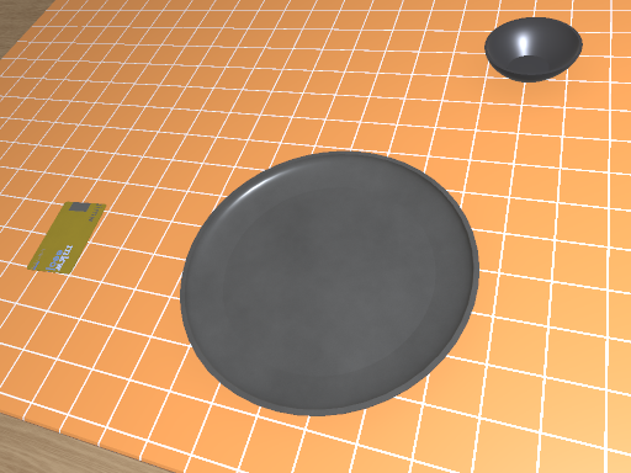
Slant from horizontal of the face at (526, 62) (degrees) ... 1 degree
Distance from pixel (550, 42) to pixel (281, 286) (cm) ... 37.8 cm
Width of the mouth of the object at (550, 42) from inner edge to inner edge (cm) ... 8.5 cm
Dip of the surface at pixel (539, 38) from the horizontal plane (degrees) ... 47 degrees
